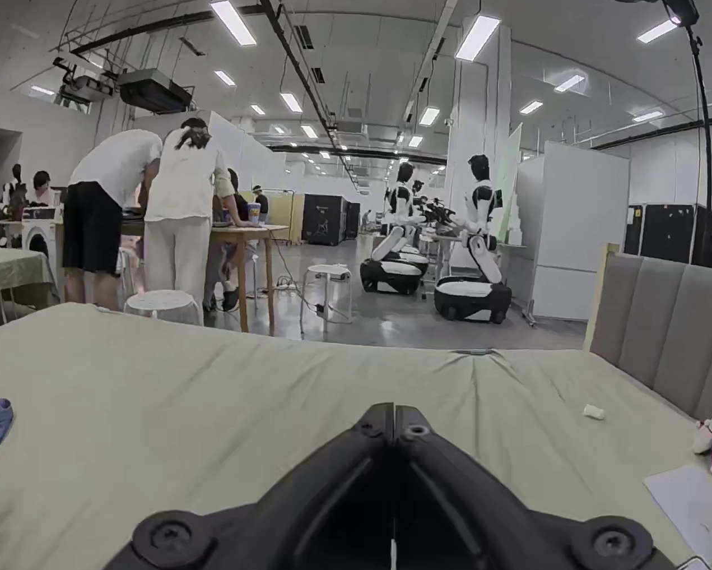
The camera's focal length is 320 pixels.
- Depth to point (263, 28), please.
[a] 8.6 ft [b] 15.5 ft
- b
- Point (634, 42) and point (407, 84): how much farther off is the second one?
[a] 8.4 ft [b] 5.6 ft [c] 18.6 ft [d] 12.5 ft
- d
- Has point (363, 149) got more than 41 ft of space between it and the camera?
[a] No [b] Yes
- a
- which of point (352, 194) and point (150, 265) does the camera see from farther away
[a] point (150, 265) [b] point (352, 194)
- b
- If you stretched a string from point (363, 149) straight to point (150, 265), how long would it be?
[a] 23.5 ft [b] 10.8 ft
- a
